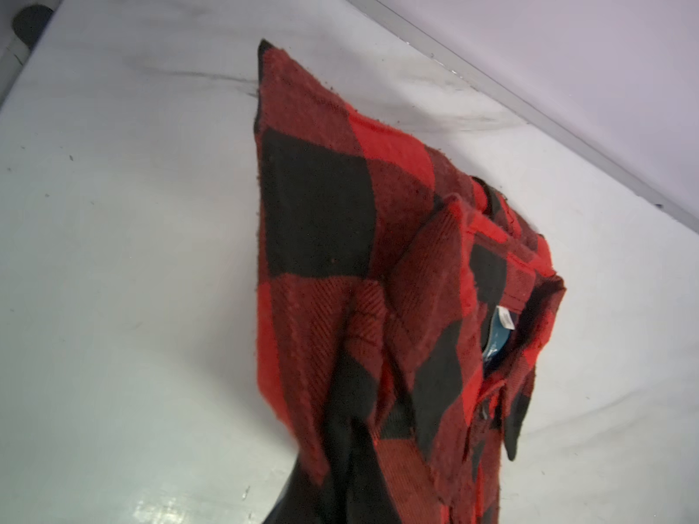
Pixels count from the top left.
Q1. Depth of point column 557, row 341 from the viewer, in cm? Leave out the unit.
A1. 24.5

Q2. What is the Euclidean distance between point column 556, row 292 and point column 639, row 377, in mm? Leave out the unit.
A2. 135

